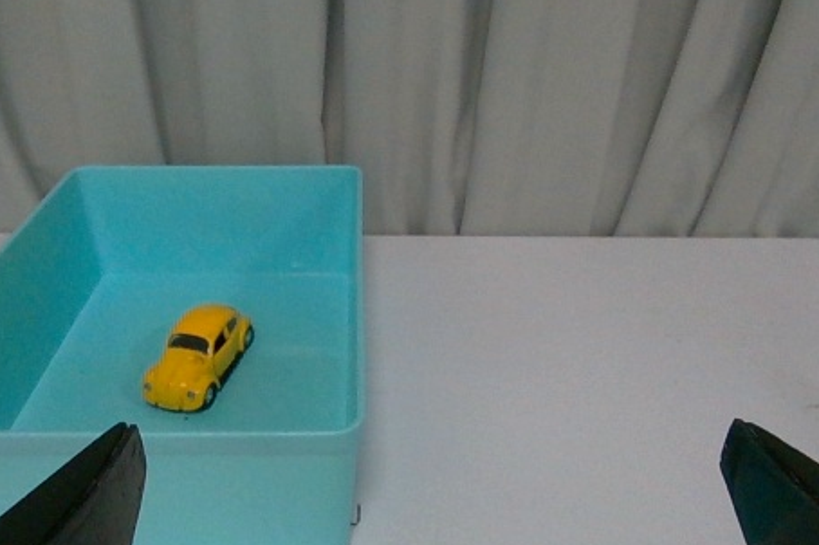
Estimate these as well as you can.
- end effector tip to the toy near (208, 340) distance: 381 millimetres
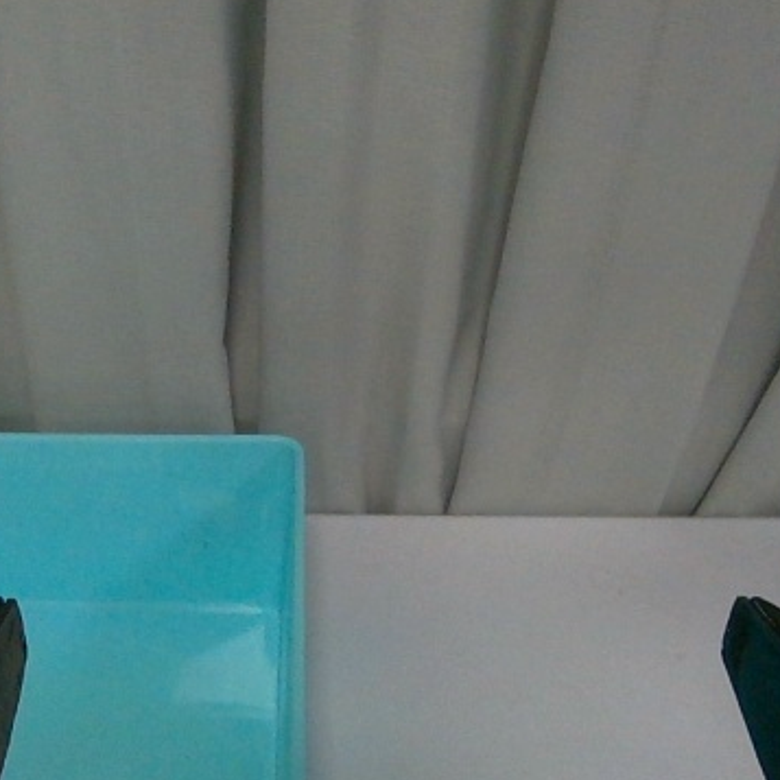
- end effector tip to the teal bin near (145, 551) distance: 354 millimetres
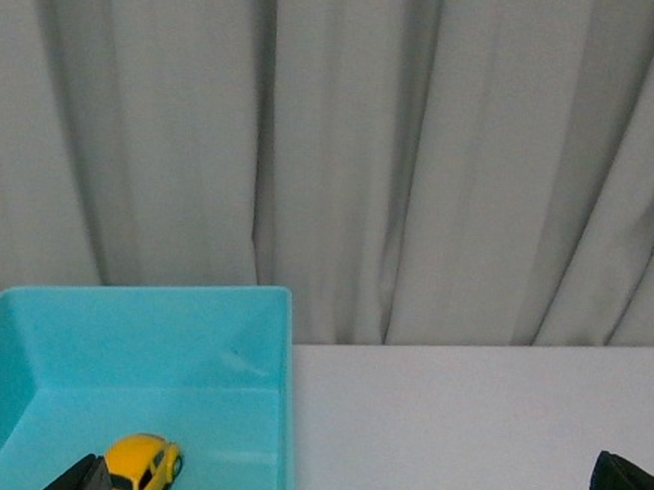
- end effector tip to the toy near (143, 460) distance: 309 millimetres
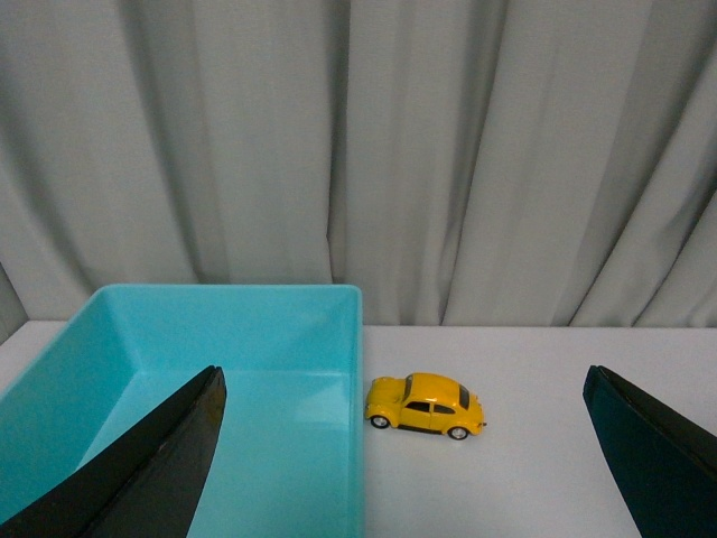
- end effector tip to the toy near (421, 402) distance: 301 millimetres
